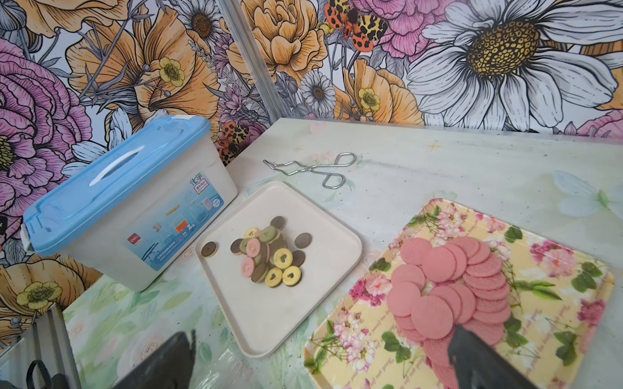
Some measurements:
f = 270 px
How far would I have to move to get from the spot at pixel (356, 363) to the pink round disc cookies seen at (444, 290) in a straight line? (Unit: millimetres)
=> About 128 millimetres, straight-line.
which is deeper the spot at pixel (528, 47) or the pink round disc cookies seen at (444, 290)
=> The spot at pixel (528, 47) is farther.
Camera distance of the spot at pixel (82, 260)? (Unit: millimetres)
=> Roughly 458 millimetres from the viewpoint.
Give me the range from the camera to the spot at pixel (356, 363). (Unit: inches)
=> Close to 12.2 inches.
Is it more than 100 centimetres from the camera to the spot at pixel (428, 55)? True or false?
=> false
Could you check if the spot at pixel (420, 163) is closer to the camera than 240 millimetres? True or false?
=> false
